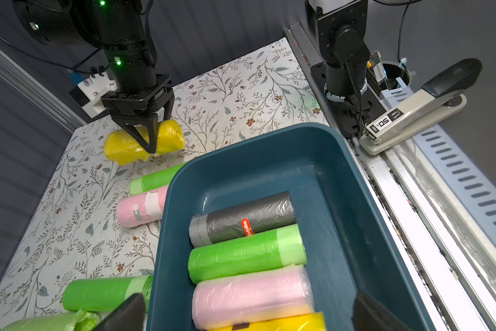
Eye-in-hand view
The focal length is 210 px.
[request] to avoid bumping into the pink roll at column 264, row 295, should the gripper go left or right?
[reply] Left
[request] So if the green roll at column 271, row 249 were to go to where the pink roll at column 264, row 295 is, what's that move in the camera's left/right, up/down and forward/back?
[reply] Left: 1.0 centimeters, down: 3.5 centimeters, back: 2.9 centimeters
